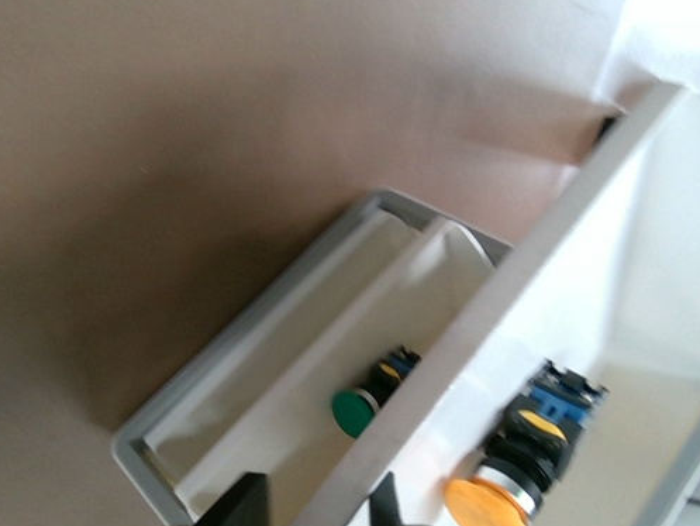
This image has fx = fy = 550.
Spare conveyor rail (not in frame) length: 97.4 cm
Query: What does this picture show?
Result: A tilted view down into pale open bins on a brownish surface, with two push-button-style parts inside and dark gripper tips at the bottom edge.
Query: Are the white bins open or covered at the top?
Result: They're open at the top, with no lids on.
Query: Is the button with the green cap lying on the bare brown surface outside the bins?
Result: No, the green-capped one is inside a pale bin compartment.
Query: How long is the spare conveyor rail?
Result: The spare conveyor rail is 97.4 cm long.
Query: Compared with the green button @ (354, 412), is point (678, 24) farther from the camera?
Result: Yes
